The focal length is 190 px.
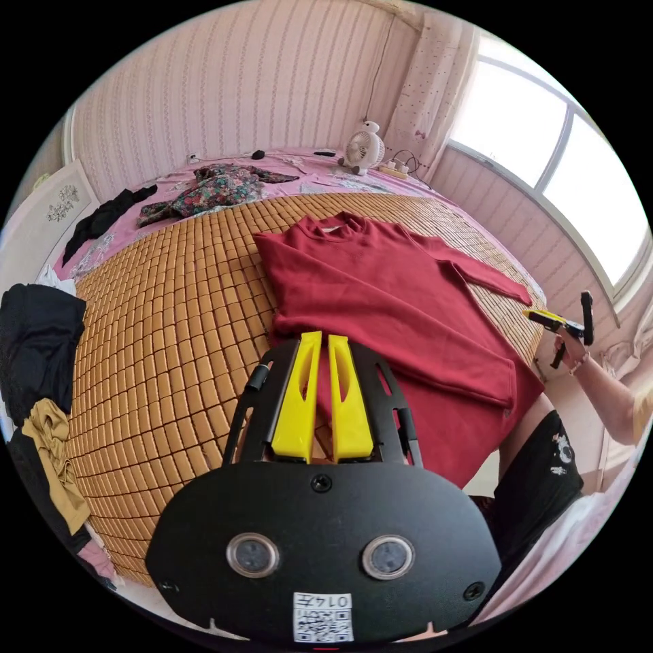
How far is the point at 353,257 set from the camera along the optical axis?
415mm

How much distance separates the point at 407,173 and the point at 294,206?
1114 mm

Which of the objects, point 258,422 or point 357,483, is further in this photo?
point 258,422

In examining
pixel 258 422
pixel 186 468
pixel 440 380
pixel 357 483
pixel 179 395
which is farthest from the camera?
pixel 440 380

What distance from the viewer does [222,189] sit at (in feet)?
1.545

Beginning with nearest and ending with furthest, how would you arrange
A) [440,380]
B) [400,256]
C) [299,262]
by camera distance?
[440,380], [299,262], [400,256]

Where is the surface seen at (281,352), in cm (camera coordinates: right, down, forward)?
(-2.5, 1.1, 10.3)

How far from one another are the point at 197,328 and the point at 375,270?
0.370 m

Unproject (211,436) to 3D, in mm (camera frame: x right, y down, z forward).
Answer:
(-154, 138, 204)

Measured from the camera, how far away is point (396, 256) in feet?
1.434

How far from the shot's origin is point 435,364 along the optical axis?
0.969 feet

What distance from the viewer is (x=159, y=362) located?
0.782ft

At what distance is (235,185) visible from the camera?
0.496 m

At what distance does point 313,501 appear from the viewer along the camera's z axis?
4.0 cm

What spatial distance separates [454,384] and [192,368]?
42.6 cm

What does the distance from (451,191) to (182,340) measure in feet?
6.939

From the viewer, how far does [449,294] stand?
1.305 ft

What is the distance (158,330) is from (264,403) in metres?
0.338

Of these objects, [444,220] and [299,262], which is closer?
[299,262]

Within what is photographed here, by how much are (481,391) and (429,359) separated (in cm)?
13.0

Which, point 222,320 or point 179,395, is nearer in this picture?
point 179,395

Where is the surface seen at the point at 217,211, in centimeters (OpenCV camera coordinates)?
(-36.0, -39.2, 48.4)

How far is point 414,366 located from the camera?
28.5 cm
